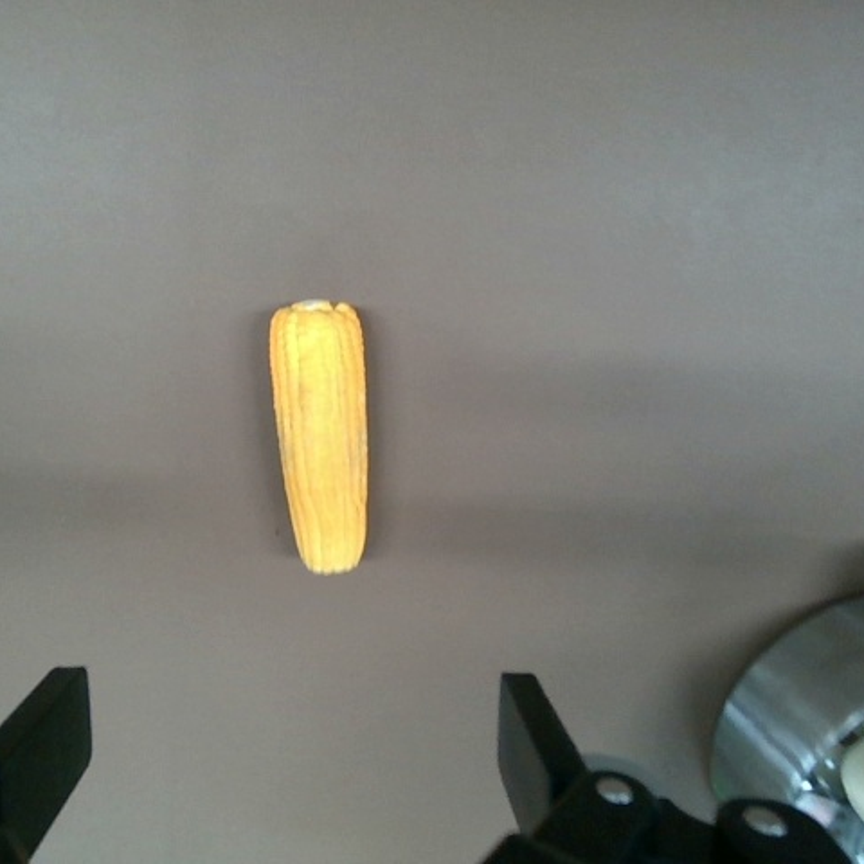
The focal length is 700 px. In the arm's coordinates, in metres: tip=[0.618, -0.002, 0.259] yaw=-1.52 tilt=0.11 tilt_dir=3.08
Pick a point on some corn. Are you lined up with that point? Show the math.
Corn: at (315, 333)
Going straight down, the gripper lands at: (327, 454)
Gap right in the picture ≈ -0.005 m
Gap up in the picture ≈ 0.064 m
Picture right, in the arm's axes = (cos(yaw), sin(yaw)) = (cos(-1.52), sin(-1.52)) = (0.051, -0.999)
Picture up, in the arm's axes = (-sin(yaw), cos(yaw)) = (0.999, 0.051)
Move = gap right · picture right + gap up · picture up = -0.005 · (0.051, -0.999) + 0.064 · (0.999, 0.051) = (0.064, 0.008) m
Target = tip + move = (0.618, -0.002) + (0.064, 0.008) = (0.682, 0.006) m
Distance to move = √(0.064² + 0.008²) = 0.064 m
Lined up (within 0.02 m)? 0.064 ≥ 0.02, so no
